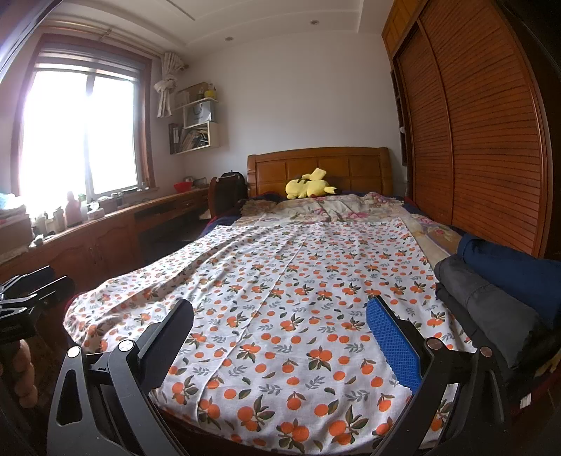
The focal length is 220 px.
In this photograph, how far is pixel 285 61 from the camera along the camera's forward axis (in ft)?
5.935

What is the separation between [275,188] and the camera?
216.0 centimetres

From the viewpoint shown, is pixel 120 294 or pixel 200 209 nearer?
pixel 120 294

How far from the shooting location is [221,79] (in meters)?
1.990

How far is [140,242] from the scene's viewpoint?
1.377 m

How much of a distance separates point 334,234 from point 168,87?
225.4cm

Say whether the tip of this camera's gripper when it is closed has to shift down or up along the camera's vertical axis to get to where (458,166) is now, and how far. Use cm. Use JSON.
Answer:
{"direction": "up", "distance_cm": 42.0}

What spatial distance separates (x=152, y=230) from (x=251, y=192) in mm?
1106

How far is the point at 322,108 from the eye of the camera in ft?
6.336

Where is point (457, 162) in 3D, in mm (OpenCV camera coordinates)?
(945, -407, 815)

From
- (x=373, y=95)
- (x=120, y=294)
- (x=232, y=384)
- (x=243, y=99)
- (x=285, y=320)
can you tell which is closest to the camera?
(x=232, y=384)

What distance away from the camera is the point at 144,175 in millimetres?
1853

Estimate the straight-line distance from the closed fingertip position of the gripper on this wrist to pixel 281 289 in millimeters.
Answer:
518

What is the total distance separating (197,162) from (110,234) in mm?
1604

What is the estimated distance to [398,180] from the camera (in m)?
1.976

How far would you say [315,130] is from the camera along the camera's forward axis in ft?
6.641

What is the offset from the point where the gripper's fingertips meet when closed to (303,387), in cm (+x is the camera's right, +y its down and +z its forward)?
(3.5, 20.3, 15.6)

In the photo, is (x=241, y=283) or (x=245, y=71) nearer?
(x=241, y=283)

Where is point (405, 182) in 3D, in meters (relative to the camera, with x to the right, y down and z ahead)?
(1.321, -0.595, 1.956)

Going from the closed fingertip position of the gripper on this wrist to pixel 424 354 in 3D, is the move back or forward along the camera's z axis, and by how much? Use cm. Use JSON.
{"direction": "back", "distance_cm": 6.9}

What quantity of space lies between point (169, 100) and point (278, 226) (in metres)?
1.890

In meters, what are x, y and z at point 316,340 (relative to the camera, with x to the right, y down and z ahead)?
(0.071, 0.203, 0.393)

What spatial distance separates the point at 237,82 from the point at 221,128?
0.605 metres

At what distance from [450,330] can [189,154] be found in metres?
2.833

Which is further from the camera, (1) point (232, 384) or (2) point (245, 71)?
(2) point (245, 71)

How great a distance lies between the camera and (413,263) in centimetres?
64.2

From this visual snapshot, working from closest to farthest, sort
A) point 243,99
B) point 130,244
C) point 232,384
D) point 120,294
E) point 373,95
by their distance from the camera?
point 232,384, point 120,294, point 130,244, point 373,95, point 243,99
